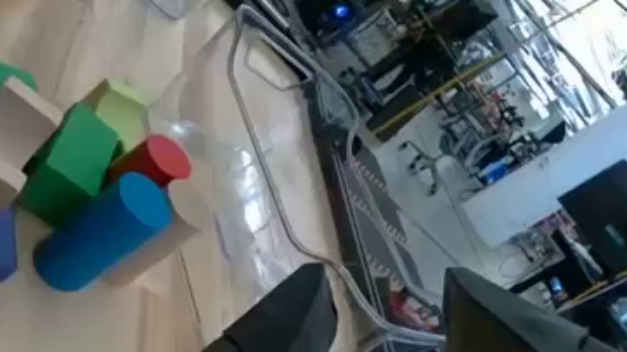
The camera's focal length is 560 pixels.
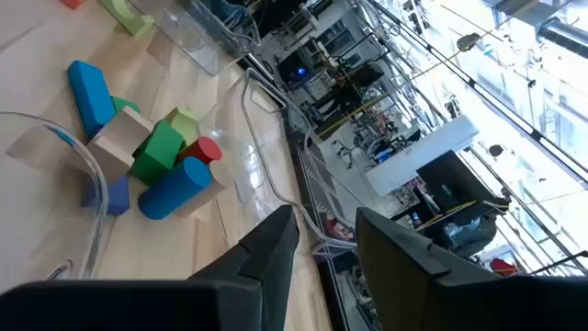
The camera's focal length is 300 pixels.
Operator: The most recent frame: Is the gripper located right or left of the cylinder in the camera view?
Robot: Right
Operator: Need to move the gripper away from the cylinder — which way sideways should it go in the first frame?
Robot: Right
